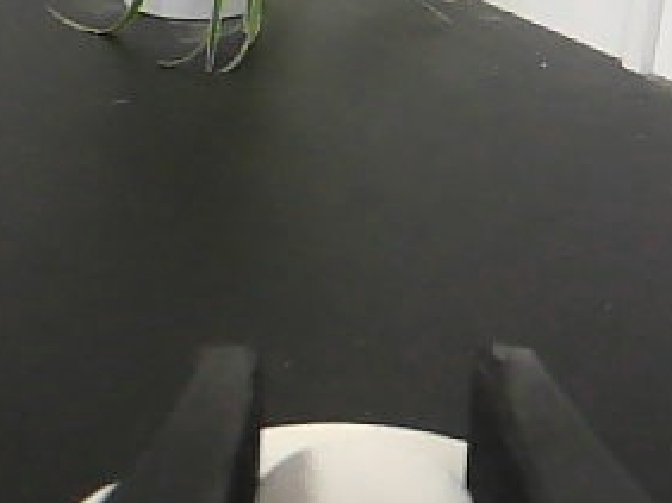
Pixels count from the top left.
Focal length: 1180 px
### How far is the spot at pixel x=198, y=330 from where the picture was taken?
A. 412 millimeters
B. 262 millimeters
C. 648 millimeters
C

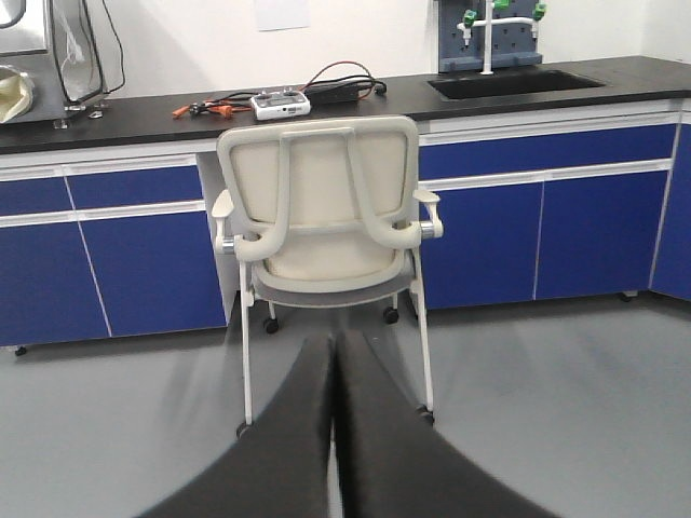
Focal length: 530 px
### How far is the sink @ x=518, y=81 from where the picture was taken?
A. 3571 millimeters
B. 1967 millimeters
B

